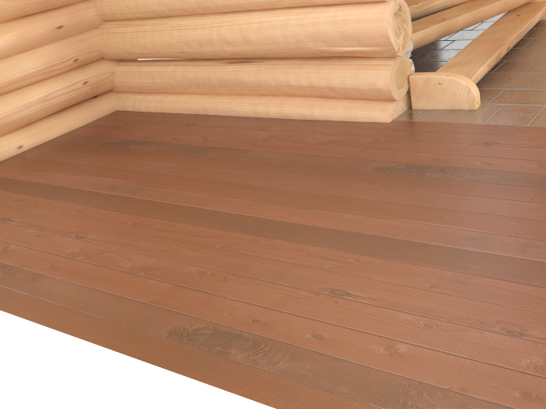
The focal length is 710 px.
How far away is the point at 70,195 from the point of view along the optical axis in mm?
5081

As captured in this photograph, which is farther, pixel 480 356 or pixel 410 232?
pixel 410 232

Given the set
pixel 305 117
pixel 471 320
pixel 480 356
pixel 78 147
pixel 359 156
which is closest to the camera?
pixel 480 356

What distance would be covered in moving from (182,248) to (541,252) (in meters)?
1.86

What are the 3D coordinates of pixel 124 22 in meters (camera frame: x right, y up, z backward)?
(-1.42, 1.74, -6.73)

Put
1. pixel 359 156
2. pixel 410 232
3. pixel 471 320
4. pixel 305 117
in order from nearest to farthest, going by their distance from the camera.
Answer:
pixel 471 320, pixel 410 232, pixel 359 156, pixel 305 117

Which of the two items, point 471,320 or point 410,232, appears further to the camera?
point 410,232

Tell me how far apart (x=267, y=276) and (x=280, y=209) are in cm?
79

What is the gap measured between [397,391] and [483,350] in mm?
393

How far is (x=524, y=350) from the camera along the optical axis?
2708 millimetres

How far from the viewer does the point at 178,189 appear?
484 cm

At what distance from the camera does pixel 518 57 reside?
253 inches

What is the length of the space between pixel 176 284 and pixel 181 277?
2.5 inches

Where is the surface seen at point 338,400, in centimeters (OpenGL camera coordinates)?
(24, -71, -262)

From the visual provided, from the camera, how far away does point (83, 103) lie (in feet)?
22.8

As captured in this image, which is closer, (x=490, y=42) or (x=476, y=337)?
(x=476, y=337)

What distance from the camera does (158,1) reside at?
626 centimetres

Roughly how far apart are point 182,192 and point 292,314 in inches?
71.6

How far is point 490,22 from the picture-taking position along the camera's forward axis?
7.95 meters

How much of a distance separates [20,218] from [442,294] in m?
3.00

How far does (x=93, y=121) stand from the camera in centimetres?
688

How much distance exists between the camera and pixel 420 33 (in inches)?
233

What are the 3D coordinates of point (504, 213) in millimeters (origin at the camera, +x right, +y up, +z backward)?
(1203, -45, -3735)
